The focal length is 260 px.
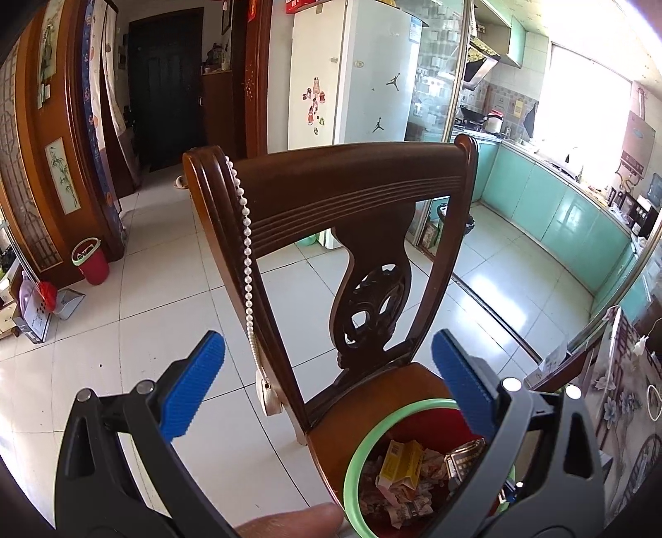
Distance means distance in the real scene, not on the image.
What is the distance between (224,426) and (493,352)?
1.309 metres

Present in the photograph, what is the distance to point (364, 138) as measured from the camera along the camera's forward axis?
1178 mm

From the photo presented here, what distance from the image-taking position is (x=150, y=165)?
254.7cm

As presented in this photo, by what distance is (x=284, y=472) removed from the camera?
65.3 centimetres

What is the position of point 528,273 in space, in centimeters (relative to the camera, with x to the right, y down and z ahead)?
(158.7, 11.2, 157.8)

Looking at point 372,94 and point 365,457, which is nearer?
point 365,457

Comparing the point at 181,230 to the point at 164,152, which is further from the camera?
the point at 164,152

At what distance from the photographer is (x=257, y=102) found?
50.68 inches

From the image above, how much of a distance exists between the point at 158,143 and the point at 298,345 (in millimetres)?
3020

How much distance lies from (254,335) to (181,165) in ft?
10.550

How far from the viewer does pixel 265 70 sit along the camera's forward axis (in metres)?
1.164

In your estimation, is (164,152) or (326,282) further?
(164,152)

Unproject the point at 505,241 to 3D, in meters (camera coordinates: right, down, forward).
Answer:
(1.562, -0.159, 1.875)

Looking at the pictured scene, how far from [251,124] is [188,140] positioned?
1848 millimetres

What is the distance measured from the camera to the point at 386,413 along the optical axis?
1.598 feet

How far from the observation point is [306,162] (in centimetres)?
21.2

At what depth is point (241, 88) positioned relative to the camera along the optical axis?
1.942 metres
